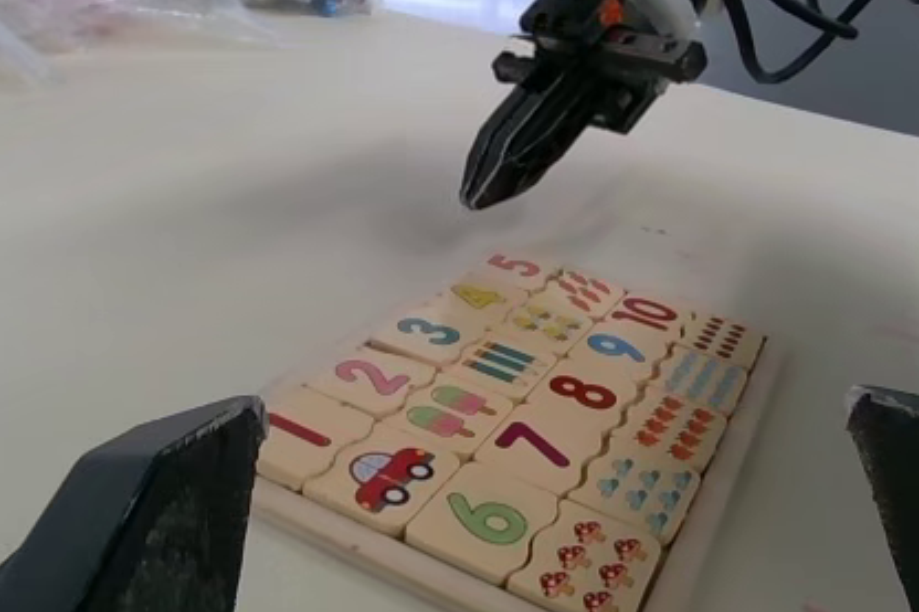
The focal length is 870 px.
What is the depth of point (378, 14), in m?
0.879
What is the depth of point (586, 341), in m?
0.304
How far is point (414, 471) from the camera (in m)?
0.223
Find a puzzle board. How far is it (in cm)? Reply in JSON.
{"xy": [524, 447], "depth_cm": 24.0}
